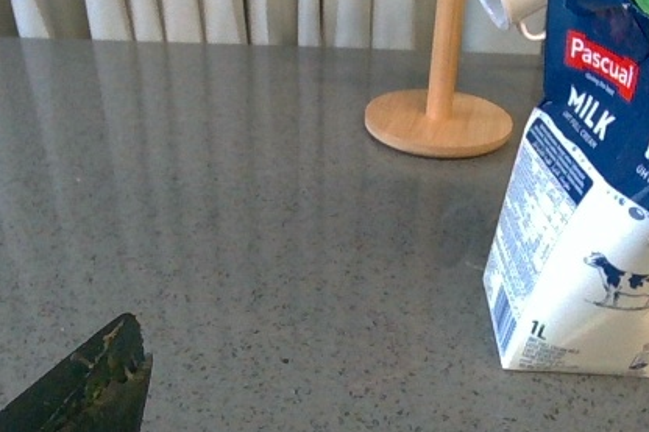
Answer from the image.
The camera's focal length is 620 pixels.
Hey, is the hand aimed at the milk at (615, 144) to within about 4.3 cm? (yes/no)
No.
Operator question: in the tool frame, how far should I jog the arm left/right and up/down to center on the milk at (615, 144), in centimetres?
9.9 cm to the right / 3.4 cm down.
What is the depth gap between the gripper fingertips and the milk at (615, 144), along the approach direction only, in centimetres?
13.9 cm.
